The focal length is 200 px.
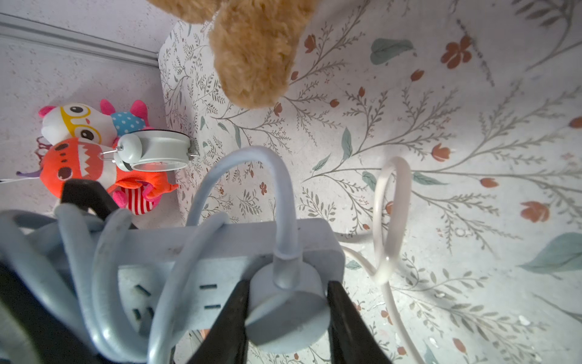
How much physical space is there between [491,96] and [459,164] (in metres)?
0.042

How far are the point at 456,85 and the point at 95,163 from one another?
555mm

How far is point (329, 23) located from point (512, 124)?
0.160 metres

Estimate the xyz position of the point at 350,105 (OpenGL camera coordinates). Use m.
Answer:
(0.057, 0.063, -0.189)

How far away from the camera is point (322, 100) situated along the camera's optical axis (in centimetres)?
20.9

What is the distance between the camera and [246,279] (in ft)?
0.276

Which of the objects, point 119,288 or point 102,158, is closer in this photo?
point 119,288

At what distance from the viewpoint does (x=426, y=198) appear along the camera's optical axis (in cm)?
15.6

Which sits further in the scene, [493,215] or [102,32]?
[102,32]

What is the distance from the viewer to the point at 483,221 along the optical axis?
13.5cm

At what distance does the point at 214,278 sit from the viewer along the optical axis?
0.084m

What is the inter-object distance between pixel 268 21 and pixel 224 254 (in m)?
0.133

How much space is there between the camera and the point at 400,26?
0.153 metres

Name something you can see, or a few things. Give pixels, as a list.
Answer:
- round plug (286,315)
- light blue-grey power strip (220,249)

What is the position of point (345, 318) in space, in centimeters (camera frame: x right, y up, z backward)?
(1.8, -4.2, -6.5)

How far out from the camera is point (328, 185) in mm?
217

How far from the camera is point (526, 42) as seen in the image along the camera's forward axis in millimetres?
113

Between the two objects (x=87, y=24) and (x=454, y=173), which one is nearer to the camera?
(x=454, y=173)
